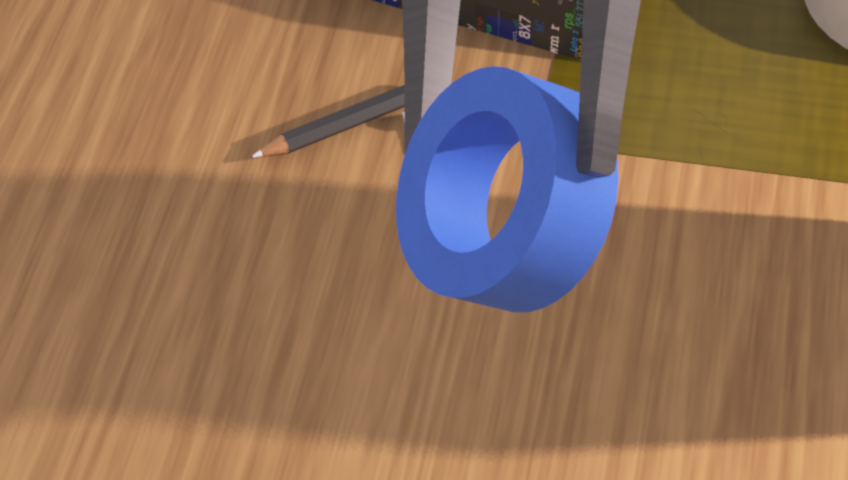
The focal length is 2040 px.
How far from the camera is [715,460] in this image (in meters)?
0.799

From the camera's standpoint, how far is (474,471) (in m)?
0.797

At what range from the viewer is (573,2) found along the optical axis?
93.1 cm

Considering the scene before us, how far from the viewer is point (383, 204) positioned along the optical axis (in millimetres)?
894

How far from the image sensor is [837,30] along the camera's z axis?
95.2cm

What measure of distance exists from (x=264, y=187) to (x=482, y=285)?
470mm

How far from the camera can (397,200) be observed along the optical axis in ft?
1.540

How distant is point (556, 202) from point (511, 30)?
21.10 inches

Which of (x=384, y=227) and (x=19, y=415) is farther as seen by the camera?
(x=384, y=227)

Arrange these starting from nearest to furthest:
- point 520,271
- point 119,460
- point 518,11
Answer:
point 520,271
point 119,460
point 518,11

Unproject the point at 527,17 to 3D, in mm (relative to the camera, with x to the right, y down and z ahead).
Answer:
(48, -103, 950)

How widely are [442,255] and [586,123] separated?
46mm

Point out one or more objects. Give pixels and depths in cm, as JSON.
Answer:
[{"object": "pencil", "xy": [335, 123], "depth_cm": 91.7}]

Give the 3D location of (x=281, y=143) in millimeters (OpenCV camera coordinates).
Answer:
(-63, -43, 909)

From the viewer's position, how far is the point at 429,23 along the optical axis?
1.583 feet

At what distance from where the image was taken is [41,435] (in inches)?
31.92

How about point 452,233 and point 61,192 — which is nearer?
point 452,233

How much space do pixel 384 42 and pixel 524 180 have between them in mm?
536
